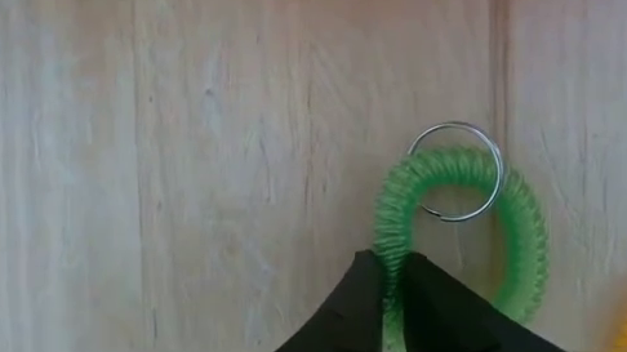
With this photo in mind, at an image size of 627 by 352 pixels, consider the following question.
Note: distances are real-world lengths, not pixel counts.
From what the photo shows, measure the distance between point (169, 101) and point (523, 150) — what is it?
0.274ft

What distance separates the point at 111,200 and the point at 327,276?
5.5 centimetres

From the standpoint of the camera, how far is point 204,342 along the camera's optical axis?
0.104m

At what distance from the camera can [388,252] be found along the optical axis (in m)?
0.095

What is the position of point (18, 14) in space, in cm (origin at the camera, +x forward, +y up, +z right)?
(10.6, 3.8, -6.9)

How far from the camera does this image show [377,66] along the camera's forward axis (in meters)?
0.097

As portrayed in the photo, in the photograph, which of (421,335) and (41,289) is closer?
(421,335)

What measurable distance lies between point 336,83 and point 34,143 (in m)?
0.075

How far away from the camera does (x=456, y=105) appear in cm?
9.5

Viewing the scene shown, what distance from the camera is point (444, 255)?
0.095 meters

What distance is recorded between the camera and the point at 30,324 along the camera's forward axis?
0.109 meters

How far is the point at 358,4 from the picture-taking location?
9.7cm

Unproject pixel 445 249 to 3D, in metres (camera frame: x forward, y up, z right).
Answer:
(0.095, -0.017, 0.031)

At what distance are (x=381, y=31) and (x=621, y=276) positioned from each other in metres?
0.081

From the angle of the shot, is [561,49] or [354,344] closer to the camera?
[354,344]

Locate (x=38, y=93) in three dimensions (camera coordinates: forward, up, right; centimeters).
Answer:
(10.6, 2.0, -6.6)

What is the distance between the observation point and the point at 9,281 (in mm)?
109

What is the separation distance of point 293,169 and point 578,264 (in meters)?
0.071

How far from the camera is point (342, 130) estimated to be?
9.8 centimetres

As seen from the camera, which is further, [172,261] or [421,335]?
[172,261]

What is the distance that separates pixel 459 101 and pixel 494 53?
0.044ft
